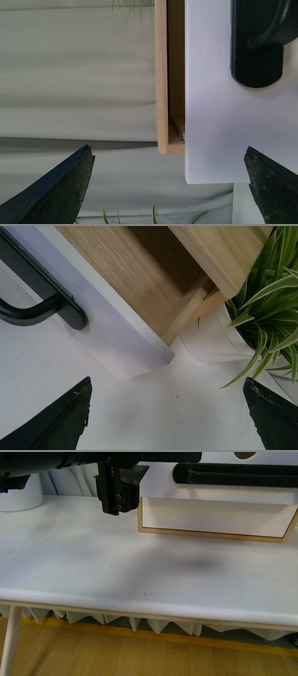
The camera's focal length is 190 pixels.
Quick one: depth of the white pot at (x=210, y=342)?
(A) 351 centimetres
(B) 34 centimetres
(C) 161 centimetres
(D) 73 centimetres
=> B
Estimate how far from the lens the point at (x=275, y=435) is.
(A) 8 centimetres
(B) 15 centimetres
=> A
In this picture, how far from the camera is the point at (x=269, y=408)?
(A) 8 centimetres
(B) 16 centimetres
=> A
